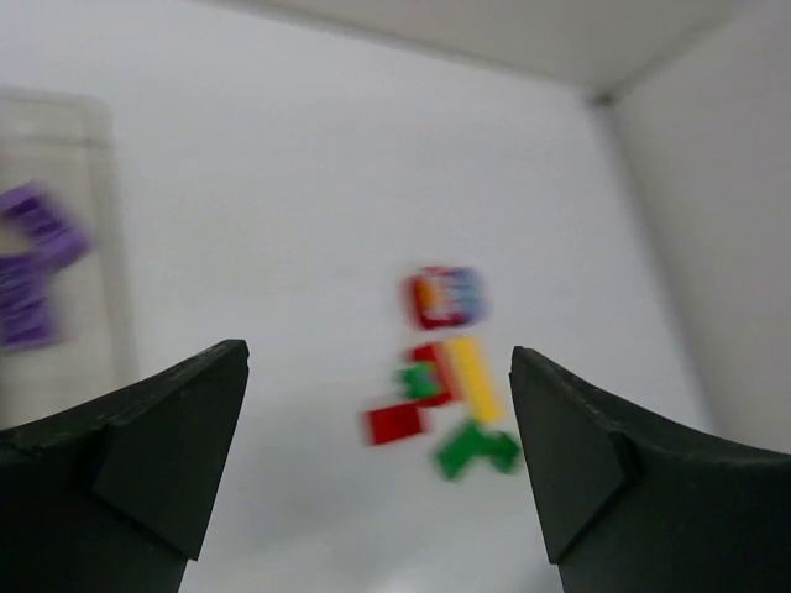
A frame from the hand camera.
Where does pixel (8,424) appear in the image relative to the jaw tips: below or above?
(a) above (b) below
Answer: (b) below
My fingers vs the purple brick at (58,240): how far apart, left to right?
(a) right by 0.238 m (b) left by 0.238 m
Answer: (b) left by 0.238 m
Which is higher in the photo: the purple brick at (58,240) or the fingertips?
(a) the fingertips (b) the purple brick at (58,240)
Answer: (b) the purple brick at (58,240)
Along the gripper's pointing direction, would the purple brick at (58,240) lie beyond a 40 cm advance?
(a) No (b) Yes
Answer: (a) No
